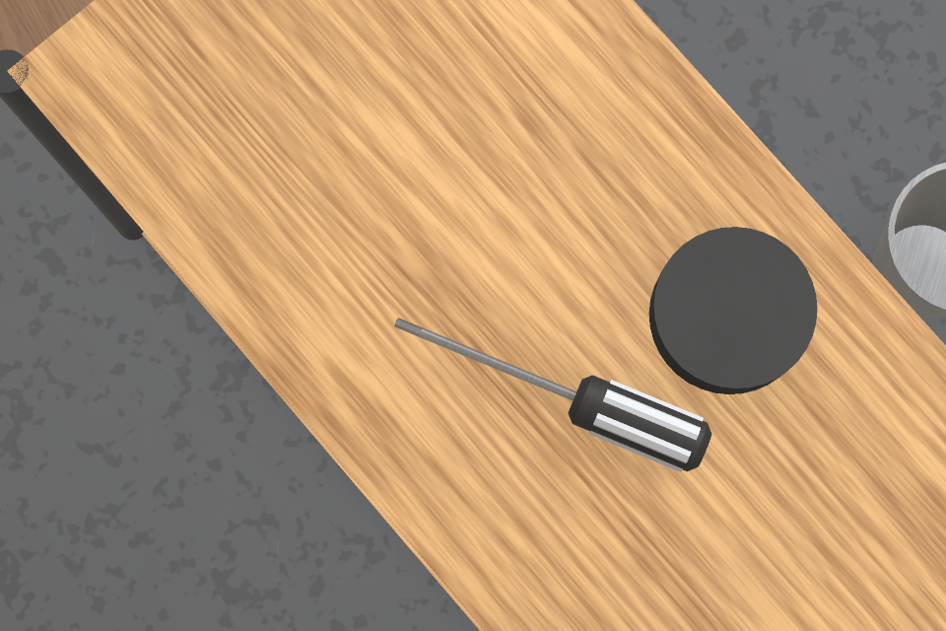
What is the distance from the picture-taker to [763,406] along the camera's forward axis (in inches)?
29.88

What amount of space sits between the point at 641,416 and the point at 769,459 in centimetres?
5.5

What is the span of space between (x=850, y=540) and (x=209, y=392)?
16.55 inches

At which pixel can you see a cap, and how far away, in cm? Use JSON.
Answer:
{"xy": [732, 311], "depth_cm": 74.4}

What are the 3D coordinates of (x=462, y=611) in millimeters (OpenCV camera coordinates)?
(-5, 153, 1047)

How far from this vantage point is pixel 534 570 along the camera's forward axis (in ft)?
2.46

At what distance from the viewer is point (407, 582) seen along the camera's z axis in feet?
3.44

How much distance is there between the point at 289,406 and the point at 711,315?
36.5cm

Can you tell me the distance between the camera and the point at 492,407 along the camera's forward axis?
75.8cm

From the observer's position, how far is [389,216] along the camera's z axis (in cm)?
76.9

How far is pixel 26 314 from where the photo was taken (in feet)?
3.51

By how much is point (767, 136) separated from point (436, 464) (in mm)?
402

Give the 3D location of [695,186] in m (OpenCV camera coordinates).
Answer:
(0.085, -0.049, 0.771)

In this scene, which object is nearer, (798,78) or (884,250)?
(884,250)

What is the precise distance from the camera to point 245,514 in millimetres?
1054

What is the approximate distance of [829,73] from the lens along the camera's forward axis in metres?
1.09

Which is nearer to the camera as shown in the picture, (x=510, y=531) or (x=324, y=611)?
(x=510, y=531)
